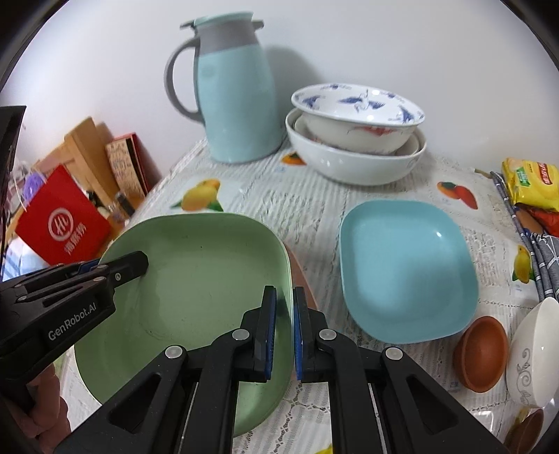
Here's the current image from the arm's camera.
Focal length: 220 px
Operator: How far away from the viewer does the blue square plate at (405,269) sit?
Robot: approx. 18.5 cm
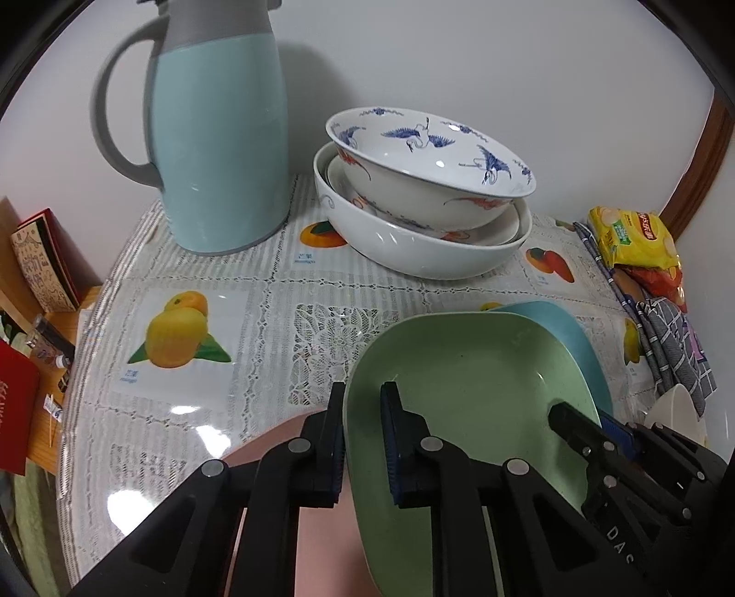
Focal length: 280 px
Operator: How far away from the viewer does the pink plate at (317,542) sit?
Robot: approx. 11.6 cm
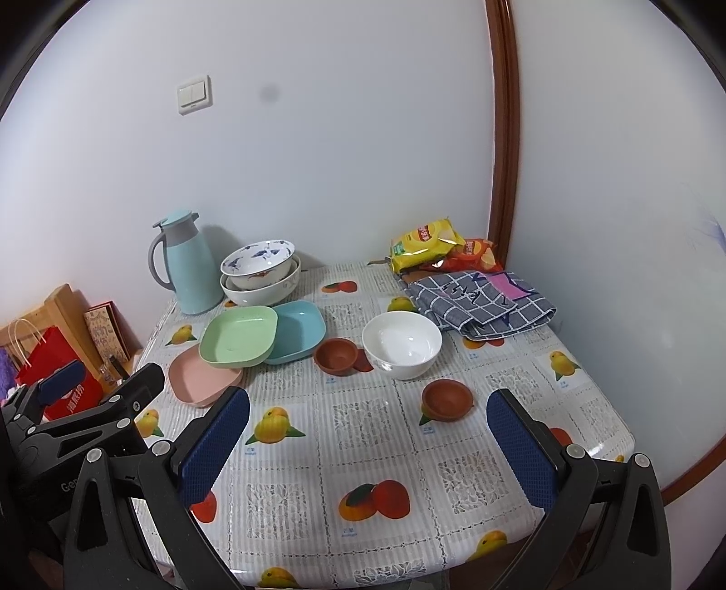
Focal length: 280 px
Operator: How far away from the viewer does the small brown clay bowl at (447,400) sit?
Robot: approx. 38.2 cm
